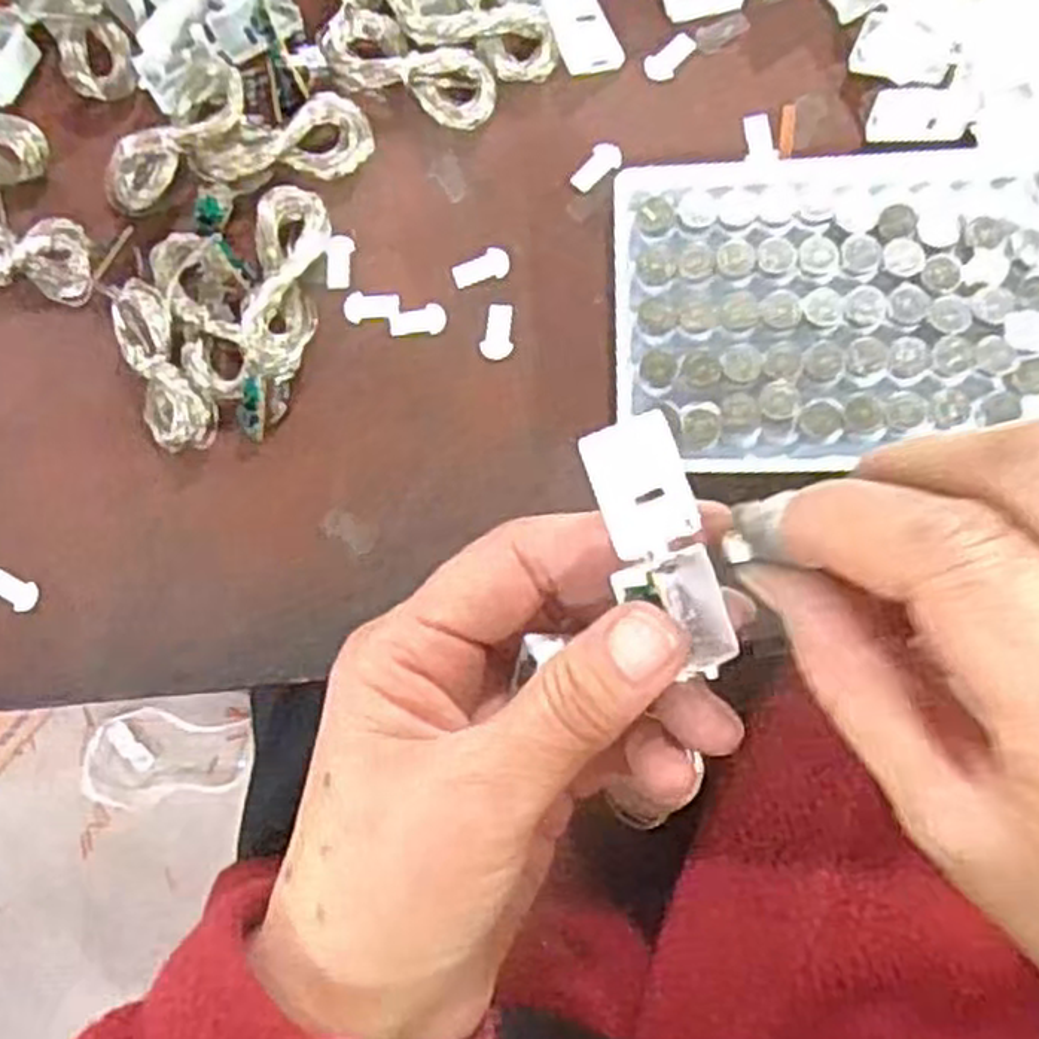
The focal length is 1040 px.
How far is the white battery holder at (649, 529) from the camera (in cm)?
22.3
